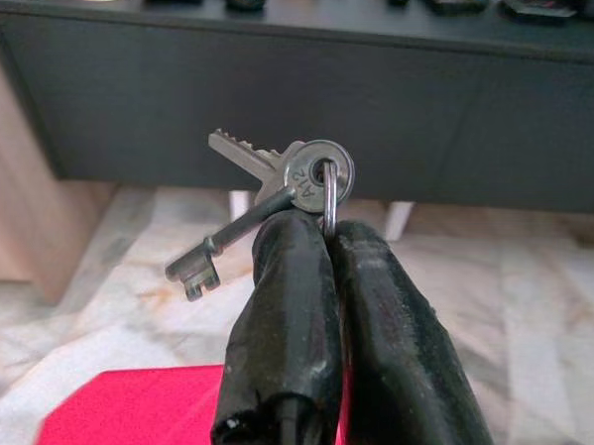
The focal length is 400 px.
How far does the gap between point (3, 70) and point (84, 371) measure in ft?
1.87

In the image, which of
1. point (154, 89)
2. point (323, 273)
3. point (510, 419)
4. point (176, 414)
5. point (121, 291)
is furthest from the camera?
point (121, 291)

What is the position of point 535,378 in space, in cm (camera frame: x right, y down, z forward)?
(51.4, 33.5, 86.1)

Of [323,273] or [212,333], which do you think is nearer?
[323,273]

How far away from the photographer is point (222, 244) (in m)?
0.11

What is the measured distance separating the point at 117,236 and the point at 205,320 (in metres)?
0.36

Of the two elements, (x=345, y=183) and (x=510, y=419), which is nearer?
(x=345, y=183)

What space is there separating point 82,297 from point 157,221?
273mm

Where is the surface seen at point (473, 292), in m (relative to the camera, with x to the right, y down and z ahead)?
(0.441, 0.176, 1.001)

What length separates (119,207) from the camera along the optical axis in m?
1.12

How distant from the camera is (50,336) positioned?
84.3 cm

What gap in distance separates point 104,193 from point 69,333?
1.259 ft

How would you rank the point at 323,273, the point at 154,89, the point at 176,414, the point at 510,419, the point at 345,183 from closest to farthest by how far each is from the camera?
the point at 323,273 < the point at 345,183 < the point at 176,414 < the point at 154,89 < the point at 510,419

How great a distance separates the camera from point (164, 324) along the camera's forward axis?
0.88m

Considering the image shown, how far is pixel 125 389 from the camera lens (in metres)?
0.34

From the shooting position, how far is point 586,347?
3.016 ft

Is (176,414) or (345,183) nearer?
(345,183)

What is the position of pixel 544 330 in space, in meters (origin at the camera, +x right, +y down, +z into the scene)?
(0.583, 0.254, 0.940)

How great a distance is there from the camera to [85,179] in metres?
0.85

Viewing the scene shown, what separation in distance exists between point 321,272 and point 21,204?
86.3 centimetres

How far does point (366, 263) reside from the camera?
0.234 ft

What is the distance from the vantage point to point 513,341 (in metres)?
0.92

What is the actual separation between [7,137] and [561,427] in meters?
1.18
